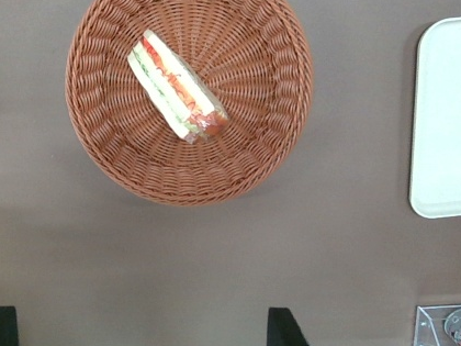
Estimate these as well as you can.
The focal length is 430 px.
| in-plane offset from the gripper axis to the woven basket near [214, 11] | Right: 6 centimeters, up: 19 centimeters |
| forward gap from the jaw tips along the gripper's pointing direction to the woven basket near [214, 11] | 39 centimeters |
